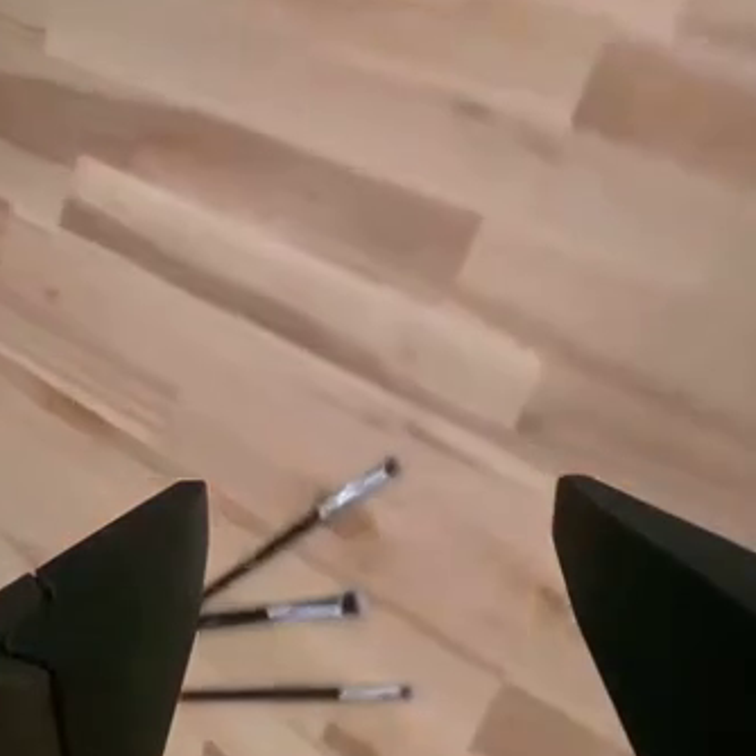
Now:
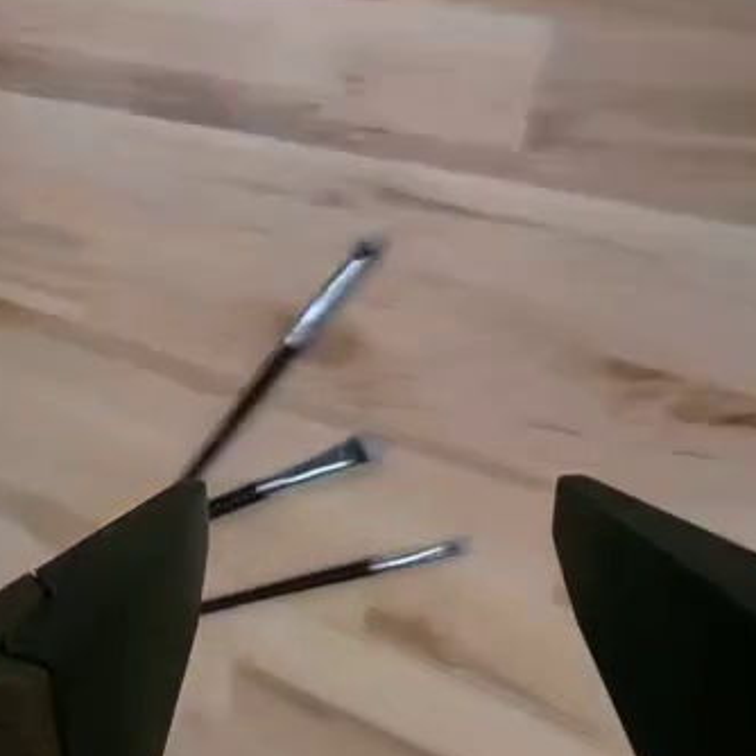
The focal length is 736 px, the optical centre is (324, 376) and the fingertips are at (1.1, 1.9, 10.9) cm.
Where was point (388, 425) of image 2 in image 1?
[378, 591]
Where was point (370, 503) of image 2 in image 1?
[351, 646]
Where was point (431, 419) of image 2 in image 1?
[411, 595]
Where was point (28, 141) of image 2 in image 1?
[155, 310]
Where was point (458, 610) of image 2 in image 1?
[399, 743]
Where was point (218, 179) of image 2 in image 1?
[296, 383]
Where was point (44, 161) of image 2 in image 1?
[162, 328]
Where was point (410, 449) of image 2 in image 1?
[392, 613]
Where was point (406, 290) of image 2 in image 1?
[413, 501]
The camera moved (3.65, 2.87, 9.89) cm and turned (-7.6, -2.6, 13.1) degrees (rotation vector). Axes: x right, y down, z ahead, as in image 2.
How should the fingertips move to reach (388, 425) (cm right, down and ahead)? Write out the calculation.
Same point in image 1: (378, 591)
Lens distortion: small
Without the rotation = (378, 591) rotated by (7.6, 2.6, -13.1) degrees = (445, 469)
Shift in x = 445 - 388 = 57 px
Pixels from centre = 445 - 324 = 121 px
Depth = (focal length * move right - pixels from centre * move ahead) / shift = (736 * 3.65 - 121 * 9.89) / 57 = (2686.4 - 1196.69) / 57 = 1489.71 / 57 = 26.1 cm
Right of the camera = (x - centre x) * depth / focal length = (388 - 324) * 26.1 / 736 = 2.3 cm
Down from the camera = (y - centre y) * depth / focal length = (425 - 376) * 26.1 / 736 = 1.7 cm
From the fingertips = (right, down, depth) - fingertips = (2.3, 1.7, 26.1) - (1.1, 1.9, 10.9) = (1.2, -0.2, 15.2) cm
Would the fingertips close on that exact spot? no
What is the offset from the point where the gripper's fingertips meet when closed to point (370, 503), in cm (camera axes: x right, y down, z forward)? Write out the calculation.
Same point in image 1: (351, 646)
Lens distortion: small
Without the rotation = (351, 646) rotated by (7.6, 2.6, -13.1) degrees = (430, 525)
Shift in x = 430 - 370 = 60 px
Pixels from centre = 430 - 324 = 106 px
Depth = (focal length * move right - pixels from centre * move ahead) / shift = (736 * 3.65 - 106 * 9.89) / 60 = (2686.4 - 1048.34) / 60 = 1638.06 / 60 = 27.3 cm
Right of the camera = (x - centre x) * depth / focal length = (370 - 324) * 27.3 / 736 = 1.7 cm
Down from the camera = (y - centre y) * depth / focal length = (503 - 376) * 27.3 / 736 = 4.7 cm
From the fingertips = (right, down, depth) - fingertips = (1.7, 4.7, 27.3) - (1.1, 1.9, 10.9) = (0.6, 2.8, 16.4) cm
Would the fingertips close on that exact spot? no
